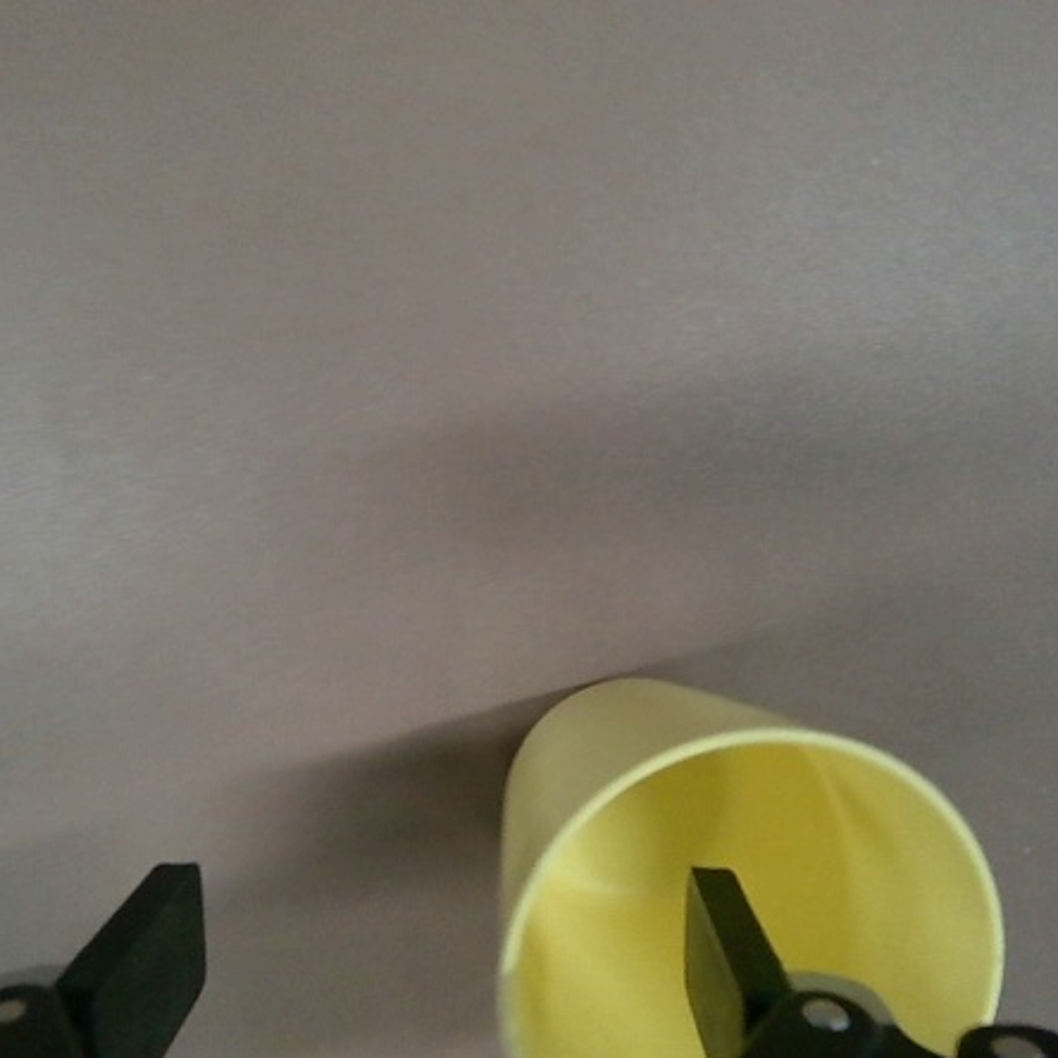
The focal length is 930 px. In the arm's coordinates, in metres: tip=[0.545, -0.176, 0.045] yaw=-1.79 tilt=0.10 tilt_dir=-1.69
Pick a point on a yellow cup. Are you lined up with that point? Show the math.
Yellow cup: at (792, 820)
Where the gripper would land: (434, 835)
Gap right in the picture ≈ 0.076 m
Gap up in the picture ≈ 0.007 m
Picture right, in the arm's axes = (cos(yaw), sin(yaw)) = (cos(-1.79), sin(-1.79)) = (-0.217, -0.976)
Picture up, in the arm's axes = (-sin(yaw), cos(yaw)) = (0.976, -0.217)
Move = gap right * picture right + gap up * picture up = 0.076 * (-0.217, -0.976) + 0.007 * (0.976, -0.217) = (-0.010, -0.076) m
Target = tip + move = (0.545, -0.176) + (-0.010, -0.076) = (0.535, -0.252) m
Distance to move = sqrt((-0.010)^2 + (-0.076)^2) = 0.077 m
Lined up (within 0.02 m)? 0.077 >= 0.02, so no
